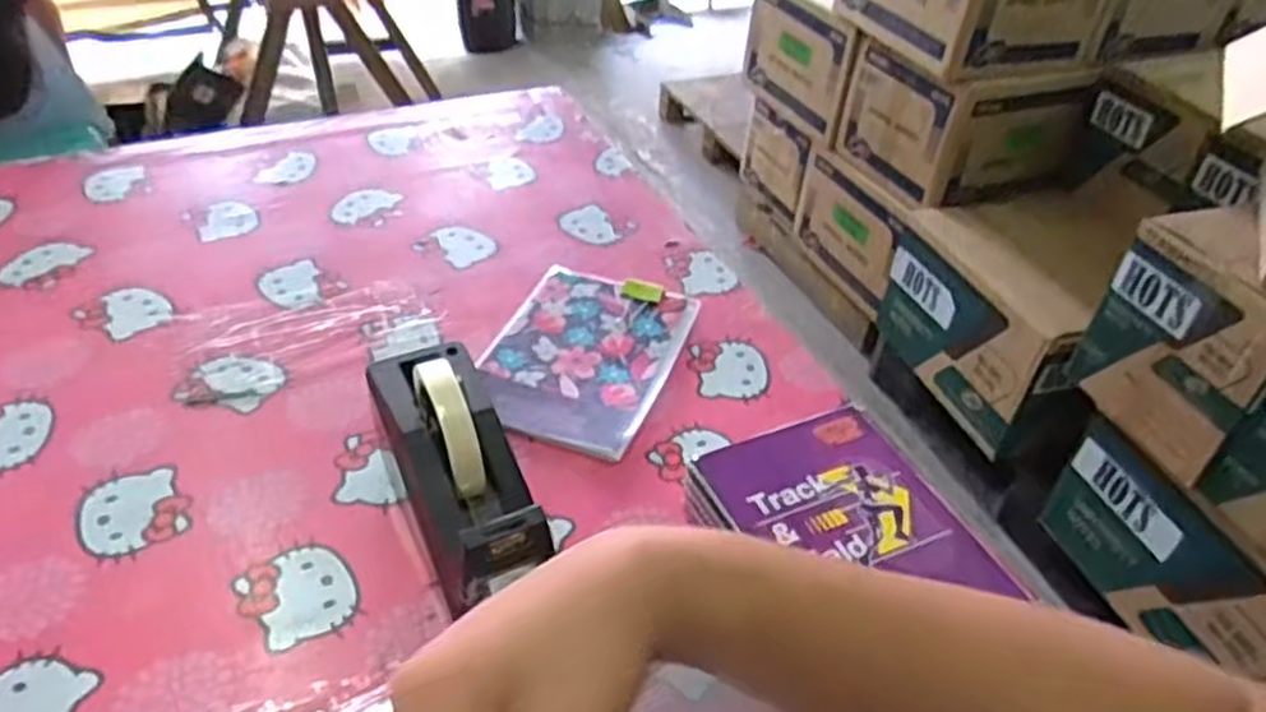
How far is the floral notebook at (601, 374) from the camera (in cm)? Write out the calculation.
Edges: (618, 281), (539, 441)
True size ≈ 16.4 cm
Apparent size = √((618 - 539)² + (441 - 281)²) = 178 px
Focal length ≈ 890 px
Depth = focal length · true size / apparent size = 890 · 16.4 / 178 = 82.0 cm
